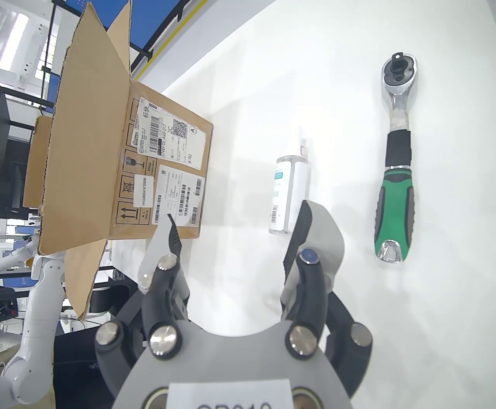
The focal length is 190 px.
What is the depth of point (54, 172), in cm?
16.1
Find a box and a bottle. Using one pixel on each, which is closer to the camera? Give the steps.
Box: at (128, 155), depth ~ 26.8 cm
Bottle: at (291, 169), depth ~ 22.3 cm
Comparison: 22.3 < 26.8
Answer: bottle
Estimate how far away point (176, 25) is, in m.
2.084
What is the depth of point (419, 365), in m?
0.154
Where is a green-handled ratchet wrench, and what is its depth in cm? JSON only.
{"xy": [395, 206], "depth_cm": 16.3}
